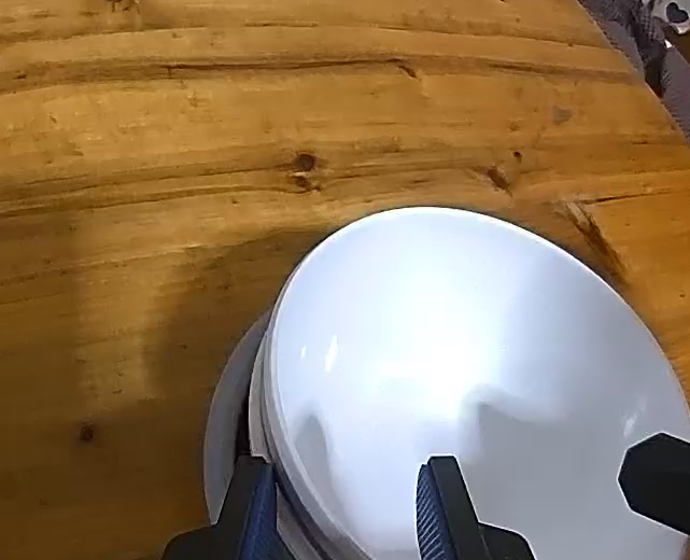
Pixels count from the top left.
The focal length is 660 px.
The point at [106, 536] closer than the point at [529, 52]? Yes
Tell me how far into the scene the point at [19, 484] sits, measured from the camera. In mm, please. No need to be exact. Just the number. 170
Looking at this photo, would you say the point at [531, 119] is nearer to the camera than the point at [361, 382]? No
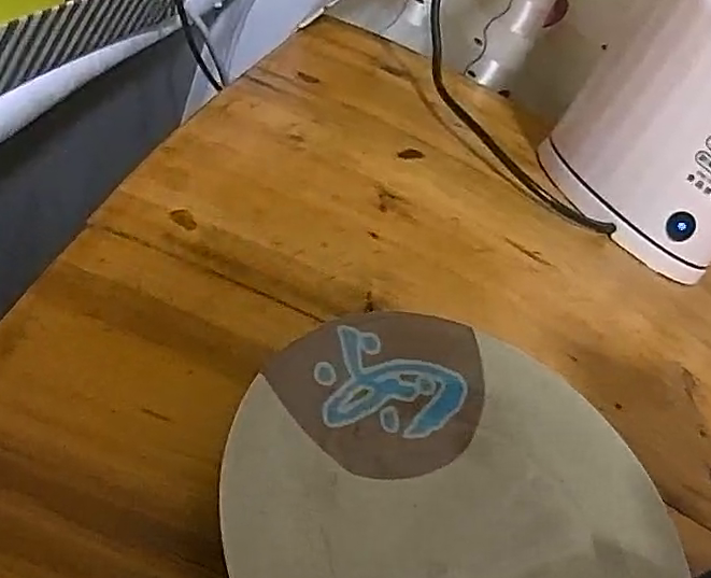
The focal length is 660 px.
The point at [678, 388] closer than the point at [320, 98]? Yes
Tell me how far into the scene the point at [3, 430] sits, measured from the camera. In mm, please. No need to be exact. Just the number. 140
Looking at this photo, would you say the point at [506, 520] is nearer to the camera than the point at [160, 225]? Yes
